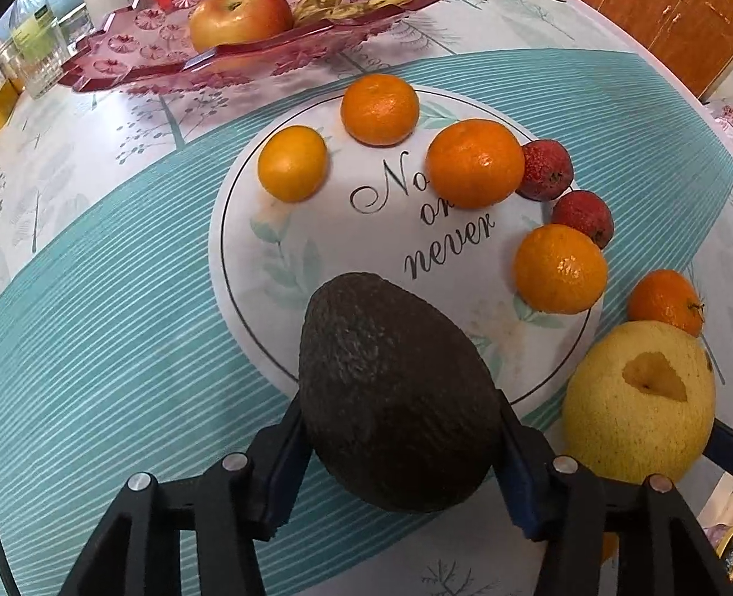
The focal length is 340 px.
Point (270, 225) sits 153 millimetres from the camera.
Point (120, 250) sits 147 millimetres from the camera.
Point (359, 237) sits 152 millimetres from the camera.
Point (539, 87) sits 207 millimetres from the camera.
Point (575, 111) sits 201 millimetres from the camera.
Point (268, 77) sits 193 millimetres from the camera.
